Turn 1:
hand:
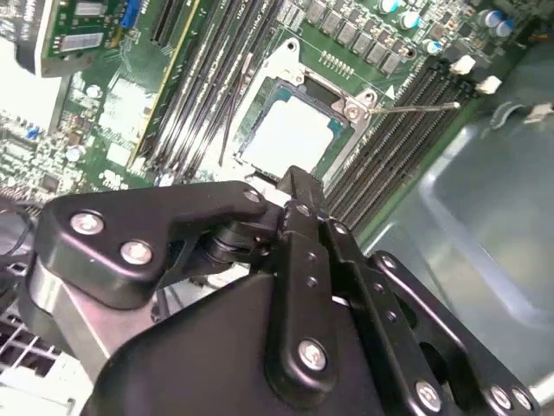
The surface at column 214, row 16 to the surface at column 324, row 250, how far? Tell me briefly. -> Roughly 15.7 centimetres.
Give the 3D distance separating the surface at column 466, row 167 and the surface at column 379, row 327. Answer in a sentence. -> The distance is about 16.8 centimetres.
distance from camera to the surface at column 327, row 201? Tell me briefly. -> Approximately 24.5 centimetres.
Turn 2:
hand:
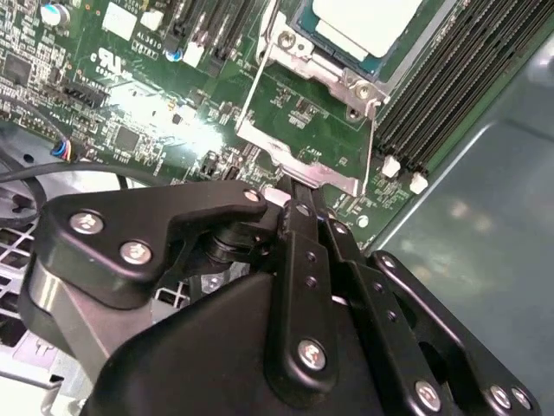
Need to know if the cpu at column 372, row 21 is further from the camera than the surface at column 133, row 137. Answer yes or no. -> no
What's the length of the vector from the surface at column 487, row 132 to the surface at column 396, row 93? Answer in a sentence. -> They're about 5.5 centimetres apart.
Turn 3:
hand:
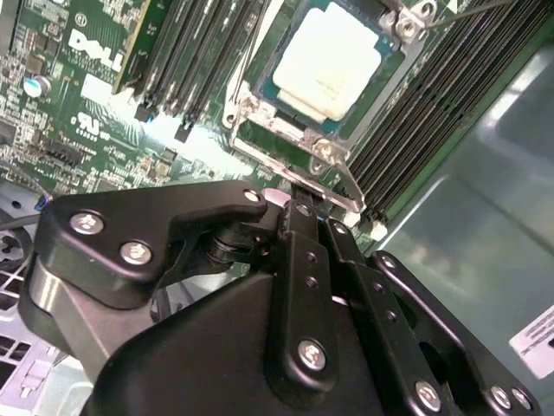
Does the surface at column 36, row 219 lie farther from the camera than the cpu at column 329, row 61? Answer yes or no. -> yes
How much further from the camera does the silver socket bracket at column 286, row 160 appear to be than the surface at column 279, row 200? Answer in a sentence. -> It's 6.0 centimetres deeper.
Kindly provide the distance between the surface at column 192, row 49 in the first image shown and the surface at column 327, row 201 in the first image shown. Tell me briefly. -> Around 13.1 centimetres, point to point.
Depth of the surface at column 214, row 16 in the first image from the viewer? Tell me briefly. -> Roughly 19.0 centimetres.
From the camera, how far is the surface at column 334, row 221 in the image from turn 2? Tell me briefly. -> Depth: 13.7 centimetres.
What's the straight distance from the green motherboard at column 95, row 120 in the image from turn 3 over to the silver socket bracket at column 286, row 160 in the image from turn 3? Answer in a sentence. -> It comes to 10.6 centimetres.
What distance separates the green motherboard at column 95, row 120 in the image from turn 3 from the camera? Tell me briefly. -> Somewhere near 18.3 centimetres.
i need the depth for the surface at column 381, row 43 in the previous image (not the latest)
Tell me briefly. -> About 16.3 centimetres.
